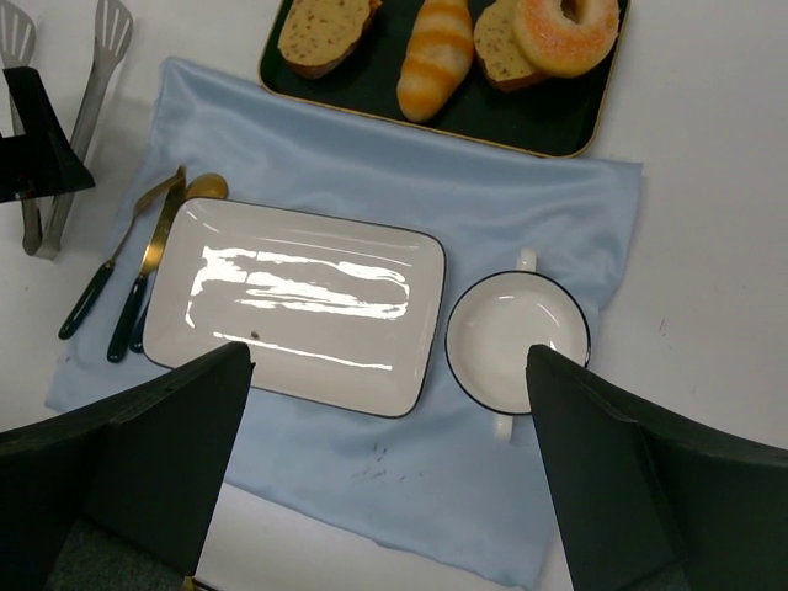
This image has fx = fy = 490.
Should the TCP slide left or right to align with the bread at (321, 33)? left
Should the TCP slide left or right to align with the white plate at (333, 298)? left
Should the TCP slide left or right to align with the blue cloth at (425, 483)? right
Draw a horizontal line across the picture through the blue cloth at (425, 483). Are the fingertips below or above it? In the picture, the fingertips are above the blue cloth at (425, 483).
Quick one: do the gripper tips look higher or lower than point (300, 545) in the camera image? In the camera image, the gripper tips appear higher than point (300, 545).
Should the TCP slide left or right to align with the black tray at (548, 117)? right
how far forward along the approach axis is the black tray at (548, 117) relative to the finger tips I'd say 31.4 cm.
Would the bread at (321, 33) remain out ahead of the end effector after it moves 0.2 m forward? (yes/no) Yes
